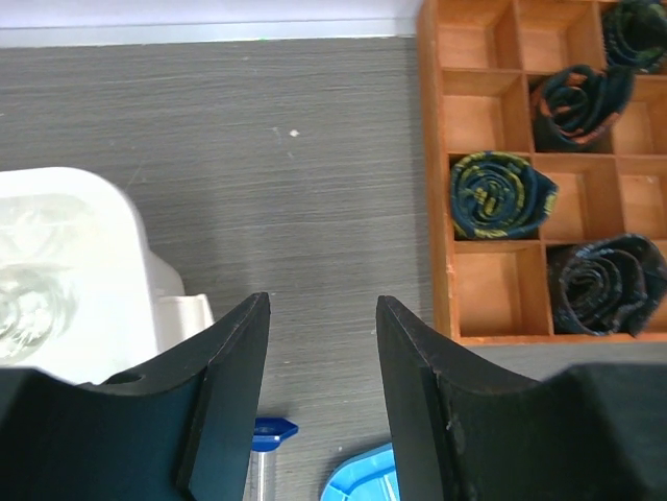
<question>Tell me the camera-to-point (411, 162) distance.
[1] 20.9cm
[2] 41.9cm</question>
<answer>[2] 41.9cm</answer>
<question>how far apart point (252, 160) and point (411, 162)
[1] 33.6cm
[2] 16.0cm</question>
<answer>[2] 16.0cm</answer>
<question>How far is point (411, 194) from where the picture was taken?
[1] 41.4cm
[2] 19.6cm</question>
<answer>[1] 41.4cm</answer>
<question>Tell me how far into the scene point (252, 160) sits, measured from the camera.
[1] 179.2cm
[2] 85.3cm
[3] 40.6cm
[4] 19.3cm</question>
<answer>[3] 40.6cm</answer>
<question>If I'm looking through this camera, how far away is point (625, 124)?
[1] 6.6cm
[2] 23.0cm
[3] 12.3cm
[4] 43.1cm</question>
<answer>[4] 43.1cm</answer>
